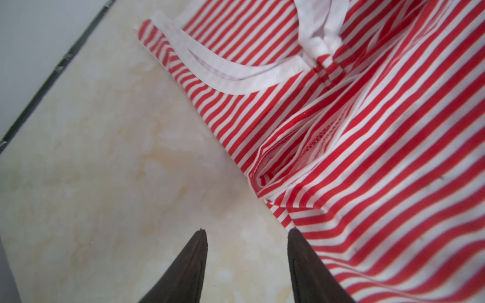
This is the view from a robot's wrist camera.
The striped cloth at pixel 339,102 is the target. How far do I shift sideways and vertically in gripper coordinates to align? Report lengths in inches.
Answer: right: 2.7 in; up: 2.4 in
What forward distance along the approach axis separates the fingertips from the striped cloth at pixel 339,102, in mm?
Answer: 61 mm
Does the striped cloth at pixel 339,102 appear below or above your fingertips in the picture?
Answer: above
